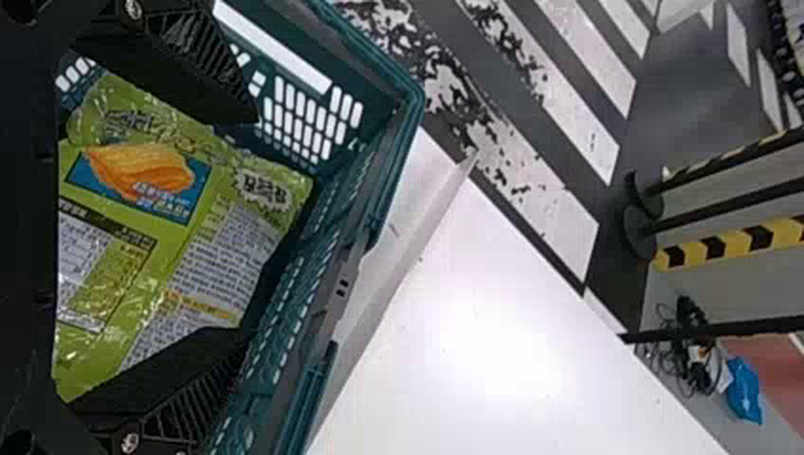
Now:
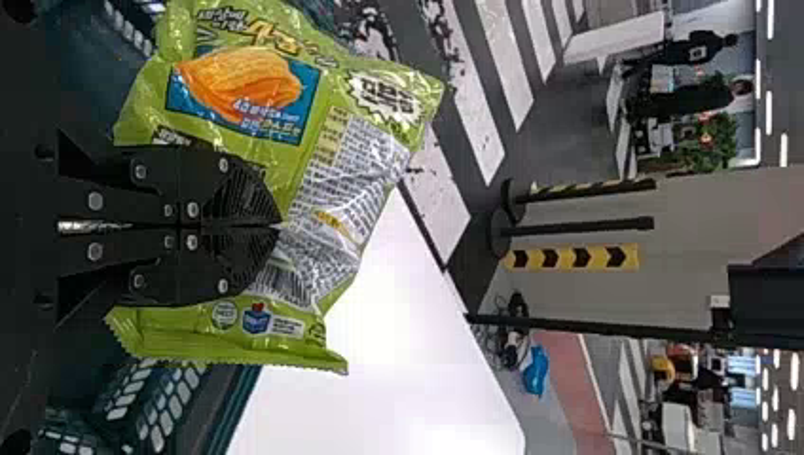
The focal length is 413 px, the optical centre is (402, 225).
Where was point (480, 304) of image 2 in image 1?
[640, 320]
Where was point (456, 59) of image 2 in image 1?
[533, 67]
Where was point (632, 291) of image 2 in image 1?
out of view
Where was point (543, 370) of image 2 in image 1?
[753, 388]
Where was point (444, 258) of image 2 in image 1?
[580, 276]
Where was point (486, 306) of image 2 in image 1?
[648, 321]
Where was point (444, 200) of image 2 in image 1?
[562, 211]
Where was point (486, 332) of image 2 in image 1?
[657, 352]
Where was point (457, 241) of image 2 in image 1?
[590, 253]
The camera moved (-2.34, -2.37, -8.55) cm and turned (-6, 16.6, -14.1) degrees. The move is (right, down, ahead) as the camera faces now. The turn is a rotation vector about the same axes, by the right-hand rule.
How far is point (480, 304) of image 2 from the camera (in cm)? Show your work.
Same point in image 1: (640, 320)
Lens distortion: small
Corrected for the turn = (640, 320) rotated by (6, -16.6, 14.1) degrees = (477, 303)
Shift in x = 477 - 480 = -3 px, too small to triangulate
Estimated depth ≈ 245.1 cm
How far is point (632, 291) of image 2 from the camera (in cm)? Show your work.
Same point in image 1: out of view, so can't triangulate
Estimated depth ≈ 241.9 cm
